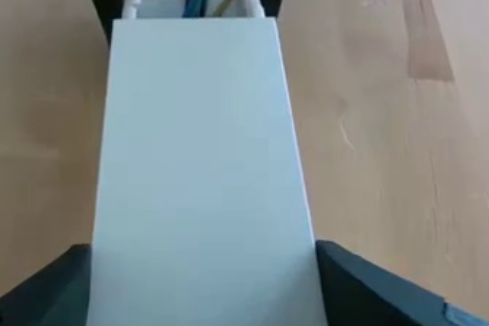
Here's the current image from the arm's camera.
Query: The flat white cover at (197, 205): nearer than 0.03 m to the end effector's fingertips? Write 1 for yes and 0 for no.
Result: 1
